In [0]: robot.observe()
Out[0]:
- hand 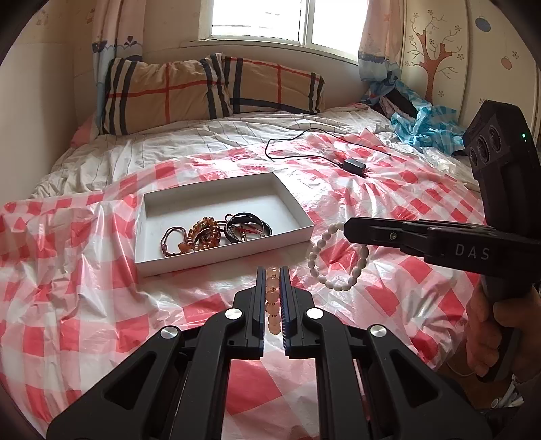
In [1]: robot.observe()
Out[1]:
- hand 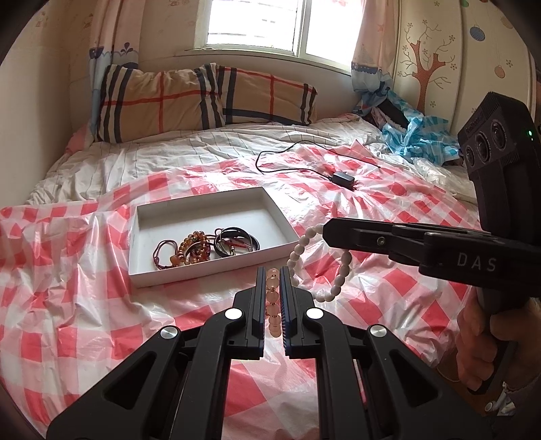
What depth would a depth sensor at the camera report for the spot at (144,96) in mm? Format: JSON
{"answer_mm": 690}
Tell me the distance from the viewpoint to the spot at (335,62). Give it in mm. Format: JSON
{"answer_mm": 1173}
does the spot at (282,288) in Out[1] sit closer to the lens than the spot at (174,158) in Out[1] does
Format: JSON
{"answer": true}
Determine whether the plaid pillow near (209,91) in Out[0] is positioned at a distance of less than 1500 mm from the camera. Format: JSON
{"answer": true}
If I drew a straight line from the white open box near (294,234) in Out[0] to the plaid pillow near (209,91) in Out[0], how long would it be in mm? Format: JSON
{"answer_mm": 839}
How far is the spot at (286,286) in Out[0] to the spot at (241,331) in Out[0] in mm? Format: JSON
{"answer_mm": 35}
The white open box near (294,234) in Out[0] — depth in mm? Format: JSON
{"answer_mm": 336}
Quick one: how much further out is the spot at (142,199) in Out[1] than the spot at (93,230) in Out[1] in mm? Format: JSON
{"answer_mm": 164}
